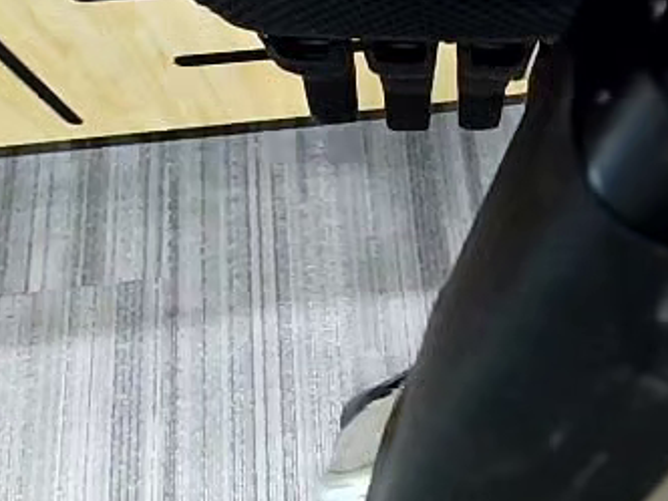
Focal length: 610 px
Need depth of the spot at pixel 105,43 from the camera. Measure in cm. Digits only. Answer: 53.2
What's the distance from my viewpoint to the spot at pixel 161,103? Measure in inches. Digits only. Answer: 24.7
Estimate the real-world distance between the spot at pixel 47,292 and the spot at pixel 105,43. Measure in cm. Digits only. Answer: 29.4
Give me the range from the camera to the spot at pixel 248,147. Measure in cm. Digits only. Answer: 72.4
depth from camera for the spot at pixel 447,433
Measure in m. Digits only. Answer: 0.075
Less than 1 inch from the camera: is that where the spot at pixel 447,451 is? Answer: no
